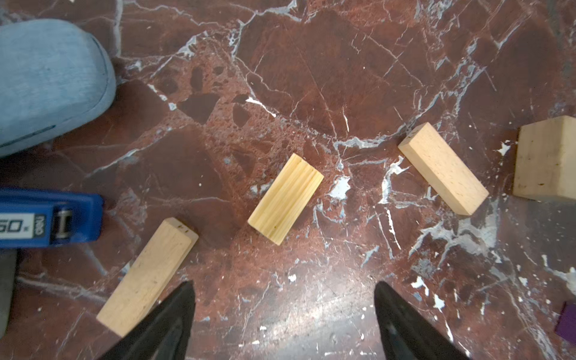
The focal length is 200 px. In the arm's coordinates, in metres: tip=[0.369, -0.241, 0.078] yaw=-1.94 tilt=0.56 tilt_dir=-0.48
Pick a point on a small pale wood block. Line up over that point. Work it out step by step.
Small pale wood block: pixel (279, 209)
Going straight down, the gripper lands at: (278, 255)
Error right in the picture ≈ -0.001 m
Error up in the picture ≈ 0.035 m
Picture right, in the arm's axes = (cos(yaw), sin(yaw)) = (cos(-1.94), sin(-1.94)) = (-0.361, -0.933)
Picture up, in the arm's axes = (-sin(yaw), cos(yaw)) = (0.933, -0.361)
Move = error right · picture right + error up · picture up = -0.001 · (-0.361, -0.933) + 0.035 · (0.933, -0.361) = (0.033, -0.012) m
New position = tip + move = (0.369, -0.241) + (0.033, -0.012) = (0.402, -0.253) m
Distance to move = √(0.033² + (-0.012)²) = 0.035 m
Lined up before the move (within 0.02 m)? 0.035 ≥ 0.02, so no
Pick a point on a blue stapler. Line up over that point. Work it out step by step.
Blue stapler: pixel (64, 214)
Going straight down, the gripper lands at: (278, 255)
Error right in the picture ≈ -0.137 m
Error up in the picture ≈ 0.034 m
Picture right, in the arm's axes = (cos(yaw), sin(yaw)) = (cos(-1.94), sin(-1.94)) = (-0.361, -0.933)
Picture up, in the arm's axes = (-sin(yaw), cos(yaw)) = (0.933, -0.361)
Move = error right · picture right + error up · picture up = -0.137 · (-0.361, -0.933) + 0.034 · (0.933, -0.361) = (0.081, 0.116) m
New position = tip + move = (0.369, -0.241) + (0.081, 0.116) = (0.450, -0.125) m
Distance to move = √(0.081² + 0.116²) = 0.141 m
Lined up before the move (within 0.02 m)? 0.141 ≥ 0.02, so no
